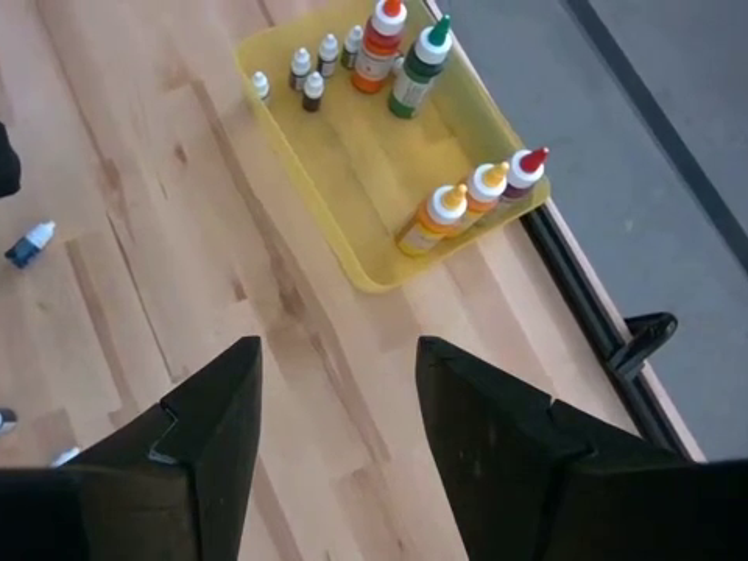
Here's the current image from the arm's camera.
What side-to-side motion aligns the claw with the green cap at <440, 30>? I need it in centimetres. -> 10.4 centimetres right
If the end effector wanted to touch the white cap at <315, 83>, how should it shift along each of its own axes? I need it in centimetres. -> 0.3 centimetres right, 5.8 centimetres up and 40.6 centimetres forward
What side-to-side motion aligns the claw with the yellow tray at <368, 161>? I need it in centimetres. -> 5.6 centimetres right
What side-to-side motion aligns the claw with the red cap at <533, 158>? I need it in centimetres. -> 17.1 centimetres right
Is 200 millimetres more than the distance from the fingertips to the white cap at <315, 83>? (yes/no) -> No
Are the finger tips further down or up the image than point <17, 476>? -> Up
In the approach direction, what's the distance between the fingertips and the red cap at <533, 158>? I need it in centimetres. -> ~30.5 centimetres
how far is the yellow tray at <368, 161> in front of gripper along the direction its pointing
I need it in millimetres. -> ~409 millimetres
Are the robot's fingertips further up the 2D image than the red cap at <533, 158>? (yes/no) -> No
